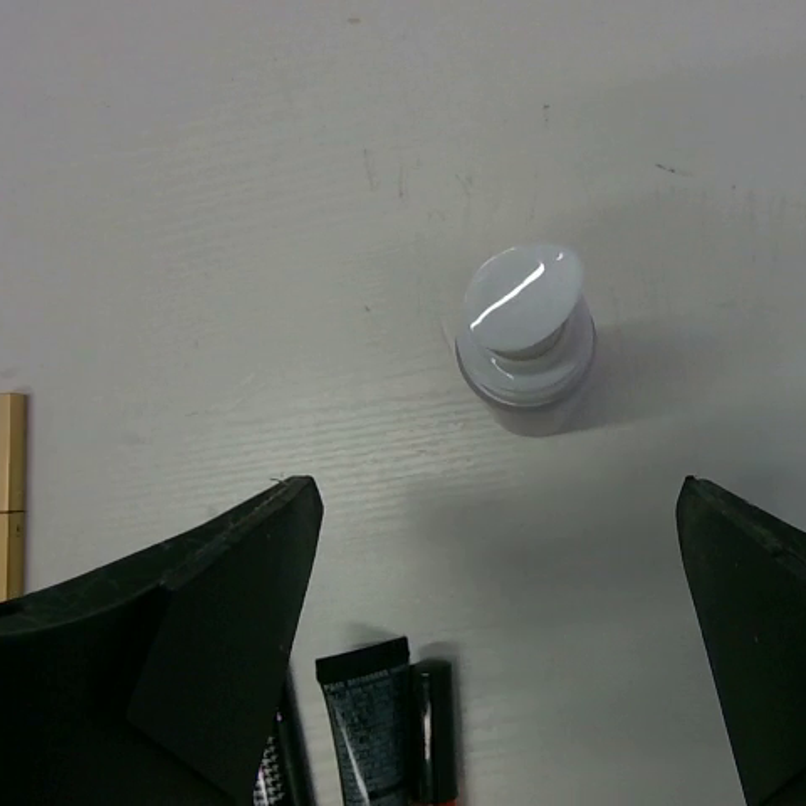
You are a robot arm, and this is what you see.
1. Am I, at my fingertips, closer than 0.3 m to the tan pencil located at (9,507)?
Yep.
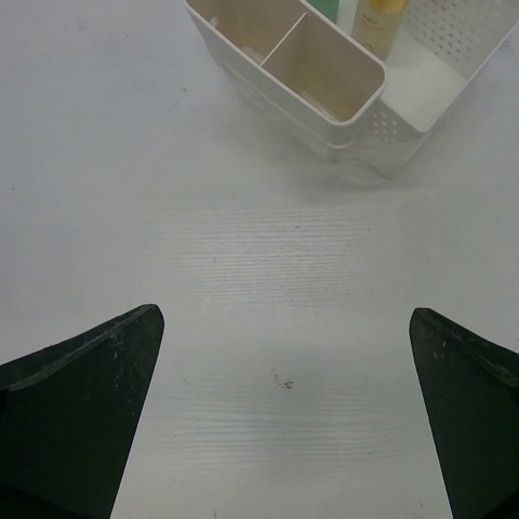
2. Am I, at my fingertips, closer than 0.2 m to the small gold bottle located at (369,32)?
Nope.
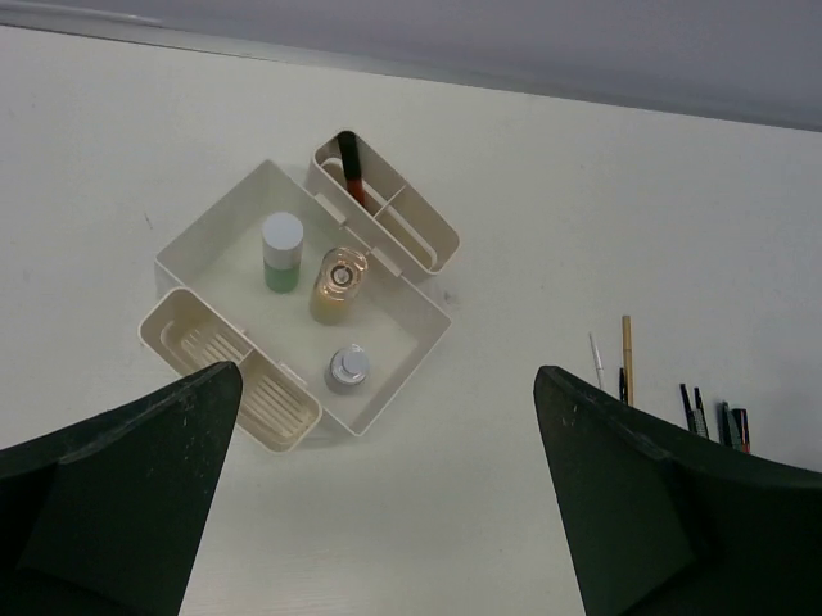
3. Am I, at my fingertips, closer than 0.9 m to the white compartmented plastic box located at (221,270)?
Yep.
